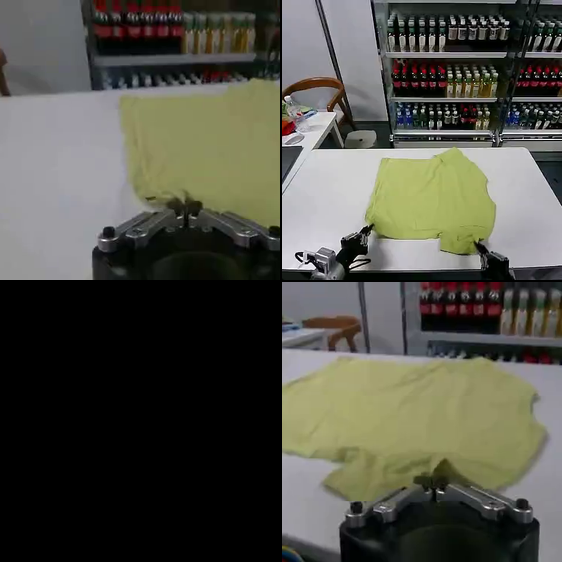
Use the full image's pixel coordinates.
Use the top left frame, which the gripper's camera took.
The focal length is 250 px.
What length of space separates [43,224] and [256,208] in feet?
0.74

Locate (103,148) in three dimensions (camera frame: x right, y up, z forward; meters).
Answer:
(-0.054, -0.013, 0.393)

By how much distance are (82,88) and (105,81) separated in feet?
1.66

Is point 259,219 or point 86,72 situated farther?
point 86,72

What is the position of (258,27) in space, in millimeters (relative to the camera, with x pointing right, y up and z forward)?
(660, 628, 1325)

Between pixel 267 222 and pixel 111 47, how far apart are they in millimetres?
1230

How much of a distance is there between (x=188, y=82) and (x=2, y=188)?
1228 mm

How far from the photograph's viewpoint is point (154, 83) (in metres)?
1.44

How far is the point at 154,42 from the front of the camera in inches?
51.72

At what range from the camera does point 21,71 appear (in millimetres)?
1827

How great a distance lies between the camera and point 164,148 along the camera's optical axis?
15.04 inches

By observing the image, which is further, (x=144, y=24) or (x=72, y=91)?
(x=72, y=91)

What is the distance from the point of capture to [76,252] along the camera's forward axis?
9.24 inches

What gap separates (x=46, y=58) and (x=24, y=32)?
0.621ft

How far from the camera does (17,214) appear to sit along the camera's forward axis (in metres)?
0.28

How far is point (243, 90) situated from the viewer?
1.982 ft

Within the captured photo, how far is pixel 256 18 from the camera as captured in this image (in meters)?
1.33

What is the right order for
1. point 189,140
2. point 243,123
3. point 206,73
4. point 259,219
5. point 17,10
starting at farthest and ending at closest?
point 17,10
point 206,73
point 243,123
point 189,140
point 259,219

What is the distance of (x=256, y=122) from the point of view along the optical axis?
17.67 inches

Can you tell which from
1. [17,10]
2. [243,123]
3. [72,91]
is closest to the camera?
[243,123]

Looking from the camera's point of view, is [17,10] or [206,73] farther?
[17,10]

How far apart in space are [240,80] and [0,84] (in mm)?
1325

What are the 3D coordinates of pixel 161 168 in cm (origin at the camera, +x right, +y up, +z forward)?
(2.9, -3.8, 33.8)
